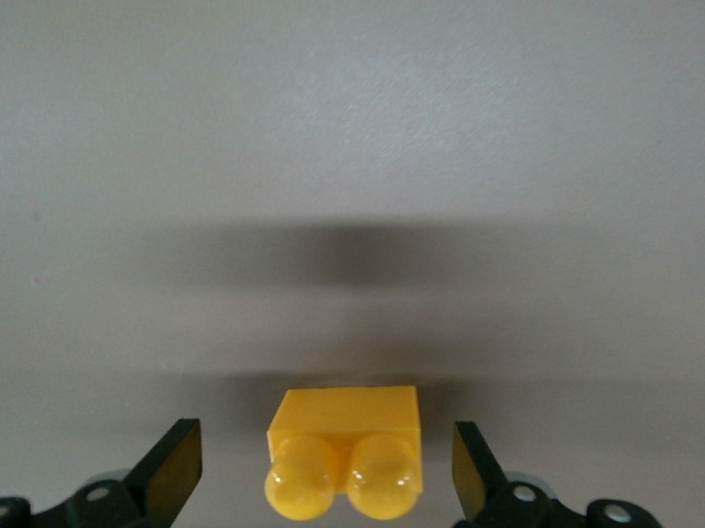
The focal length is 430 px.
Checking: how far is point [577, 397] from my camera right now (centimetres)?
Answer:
20 cm
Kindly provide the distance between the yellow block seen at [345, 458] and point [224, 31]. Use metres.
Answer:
0.18 m
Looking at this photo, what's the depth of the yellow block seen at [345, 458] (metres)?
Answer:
0.17 m
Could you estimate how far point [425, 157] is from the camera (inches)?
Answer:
7 in
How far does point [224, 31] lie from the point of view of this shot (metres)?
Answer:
0.18 m
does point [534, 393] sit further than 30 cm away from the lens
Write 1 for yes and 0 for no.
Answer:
0
